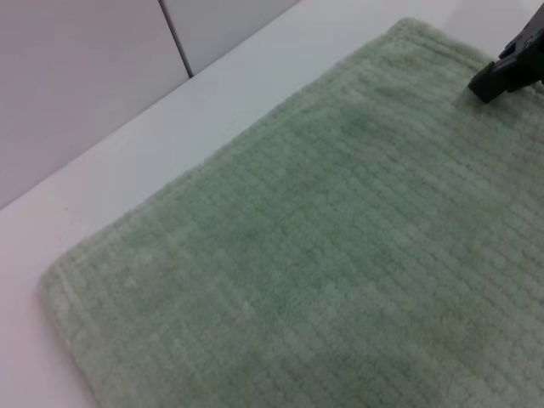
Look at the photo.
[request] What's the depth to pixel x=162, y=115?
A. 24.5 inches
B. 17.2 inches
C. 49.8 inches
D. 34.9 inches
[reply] B.
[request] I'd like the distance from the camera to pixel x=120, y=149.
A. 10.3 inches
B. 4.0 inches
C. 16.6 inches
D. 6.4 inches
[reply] C.
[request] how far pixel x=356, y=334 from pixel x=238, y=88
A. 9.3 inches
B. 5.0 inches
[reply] A.
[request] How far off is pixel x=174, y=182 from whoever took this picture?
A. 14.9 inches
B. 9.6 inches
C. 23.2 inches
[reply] A.
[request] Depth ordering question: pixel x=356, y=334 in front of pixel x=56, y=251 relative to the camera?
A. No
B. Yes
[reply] B.
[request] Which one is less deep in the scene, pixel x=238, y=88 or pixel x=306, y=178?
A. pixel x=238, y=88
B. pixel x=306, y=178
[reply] B.
